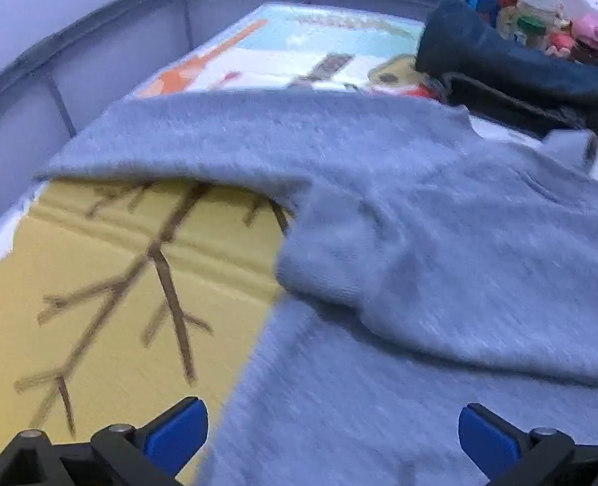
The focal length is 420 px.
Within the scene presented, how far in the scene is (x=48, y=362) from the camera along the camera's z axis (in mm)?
247

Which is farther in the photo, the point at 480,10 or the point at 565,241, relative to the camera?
the point at 480,10

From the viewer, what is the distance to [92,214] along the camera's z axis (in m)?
0.343

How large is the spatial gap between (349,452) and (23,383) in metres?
0.228

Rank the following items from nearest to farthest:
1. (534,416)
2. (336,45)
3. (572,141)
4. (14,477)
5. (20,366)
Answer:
(14,477)
(534,416)
(20,366)
(572,141)
(336,45)

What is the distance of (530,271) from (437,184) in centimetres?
9.8

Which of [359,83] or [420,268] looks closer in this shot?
[420,268]

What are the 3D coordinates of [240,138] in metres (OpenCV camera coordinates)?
(-0.056, -0.098, 0.383)

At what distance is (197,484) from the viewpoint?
181mm

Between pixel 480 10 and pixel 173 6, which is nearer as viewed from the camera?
pixel 480 10

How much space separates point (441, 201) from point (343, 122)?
0.466ft

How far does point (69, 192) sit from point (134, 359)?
21.7cm

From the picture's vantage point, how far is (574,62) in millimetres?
411

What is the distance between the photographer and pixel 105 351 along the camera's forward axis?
9.85 inches

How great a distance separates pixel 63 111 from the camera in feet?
4.356

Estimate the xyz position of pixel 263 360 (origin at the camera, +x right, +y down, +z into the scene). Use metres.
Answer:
(-0.021, 0.065, 0.228)

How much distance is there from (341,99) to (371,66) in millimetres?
154

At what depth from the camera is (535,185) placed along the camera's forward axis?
0.304m

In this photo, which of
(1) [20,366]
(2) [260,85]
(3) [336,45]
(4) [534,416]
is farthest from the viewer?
(3) [336,45]

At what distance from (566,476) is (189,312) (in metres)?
0.238

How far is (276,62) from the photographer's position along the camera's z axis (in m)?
0.528

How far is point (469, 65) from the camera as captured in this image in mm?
414

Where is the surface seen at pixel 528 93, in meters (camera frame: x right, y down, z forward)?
(0.249, -0.178, 0.398)
